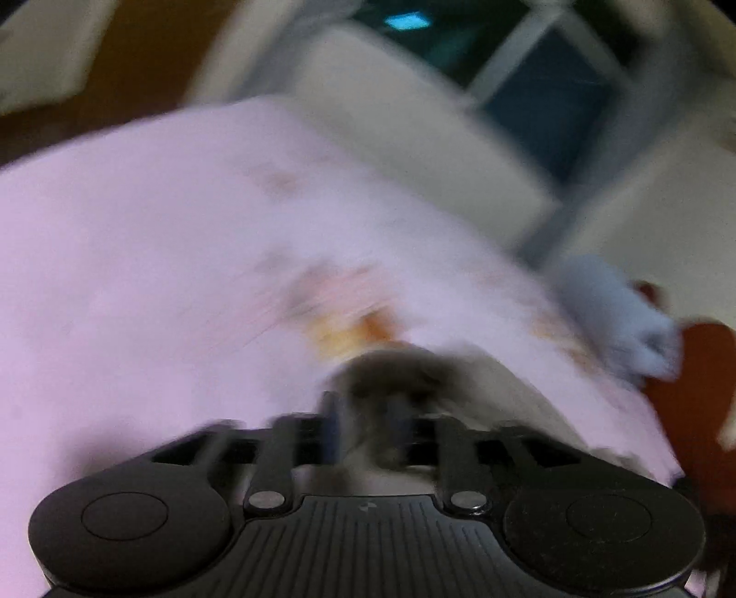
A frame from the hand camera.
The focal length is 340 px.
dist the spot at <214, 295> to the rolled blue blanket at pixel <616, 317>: 1294 millimeters.
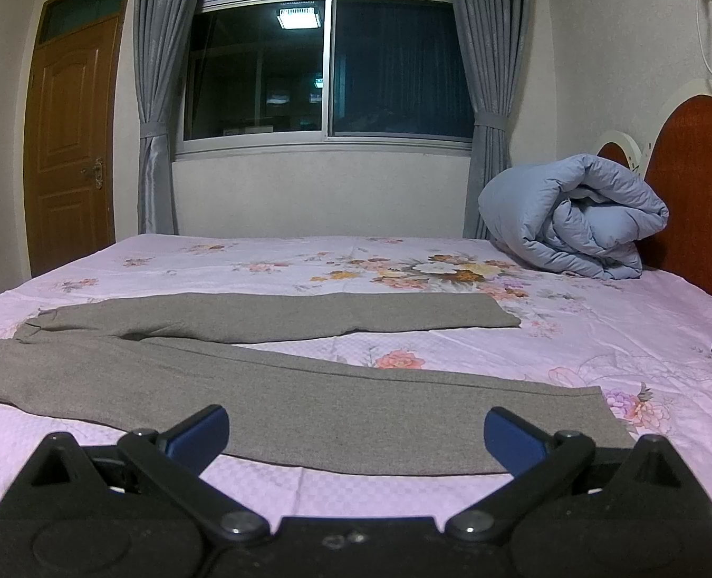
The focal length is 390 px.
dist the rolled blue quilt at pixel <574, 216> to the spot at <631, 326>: 432 millimeters.
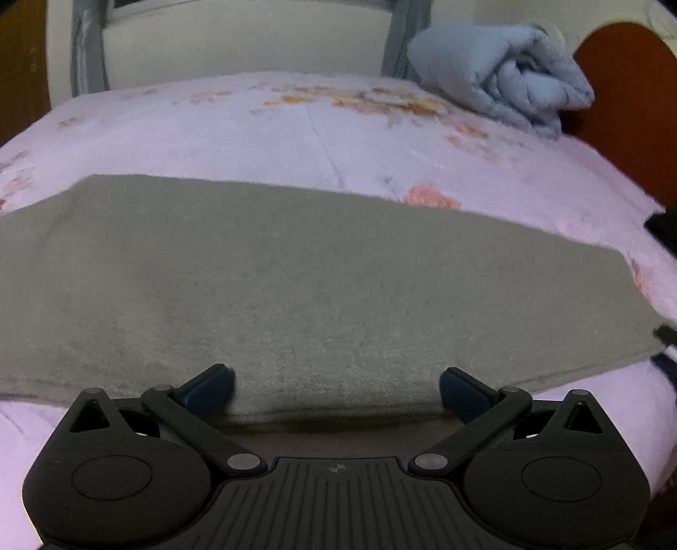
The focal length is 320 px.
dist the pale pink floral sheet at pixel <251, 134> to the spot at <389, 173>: 201 millimeters.
